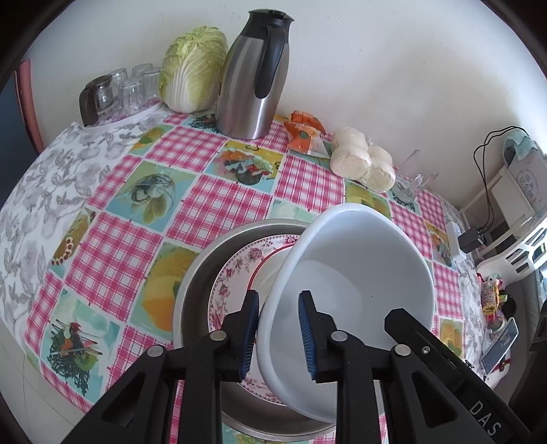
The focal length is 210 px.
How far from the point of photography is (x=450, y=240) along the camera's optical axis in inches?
16.77

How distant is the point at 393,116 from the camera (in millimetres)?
435

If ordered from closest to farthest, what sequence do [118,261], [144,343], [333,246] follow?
[333,246] < [144,343] < [118,261]

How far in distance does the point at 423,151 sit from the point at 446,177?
0.486 feet

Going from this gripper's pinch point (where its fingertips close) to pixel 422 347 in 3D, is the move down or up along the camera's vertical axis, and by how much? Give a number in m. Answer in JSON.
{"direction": "down", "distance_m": 0.026}

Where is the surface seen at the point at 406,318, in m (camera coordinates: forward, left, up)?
(0.106, -0.081, -0.049)

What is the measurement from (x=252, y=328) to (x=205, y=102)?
47.3 cm

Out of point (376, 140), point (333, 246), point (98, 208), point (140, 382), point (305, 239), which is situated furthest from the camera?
point (376, 140)

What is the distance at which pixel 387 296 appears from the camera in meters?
0.133

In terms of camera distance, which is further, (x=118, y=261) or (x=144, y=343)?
(x=118, y=261)

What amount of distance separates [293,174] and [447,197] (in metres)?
0.653

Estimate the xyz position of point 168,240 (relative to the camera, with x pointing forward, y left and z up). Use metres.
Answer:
(0.247, 0.140, 0.000)

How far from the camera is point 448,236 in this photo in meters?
0.440

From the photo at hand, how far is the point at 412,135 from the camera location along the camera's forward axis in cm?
46.1

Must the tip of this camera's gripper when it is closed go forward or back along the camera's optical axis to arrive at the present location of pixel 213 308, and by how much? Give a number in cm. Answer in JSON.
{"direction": "forward", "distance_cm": 4.3}

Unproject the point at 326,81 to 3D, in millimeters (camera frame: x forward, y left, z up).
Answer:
(404, -124, 401)

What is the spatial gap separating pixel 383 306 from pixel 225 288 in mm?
141

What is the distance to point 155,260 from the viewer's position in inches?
9.05

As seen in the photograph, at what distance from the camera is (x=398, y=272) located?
124mm

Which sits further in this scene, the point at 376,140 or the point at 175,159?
the point at 376,140

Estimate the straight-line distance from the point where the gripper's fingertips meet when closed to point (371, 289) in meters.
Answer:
0.070

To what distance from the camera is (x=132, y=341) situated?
17.4cm

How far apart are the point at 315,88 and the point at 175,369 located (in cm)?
58.9

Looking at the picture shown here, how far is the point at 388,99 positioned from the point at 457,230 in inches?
15.87

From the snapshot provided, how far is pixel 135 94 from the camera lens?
306mm

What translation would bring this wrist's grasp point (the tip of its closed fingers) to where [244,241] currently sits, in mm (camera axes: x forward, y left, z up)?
(87, 33, 33)
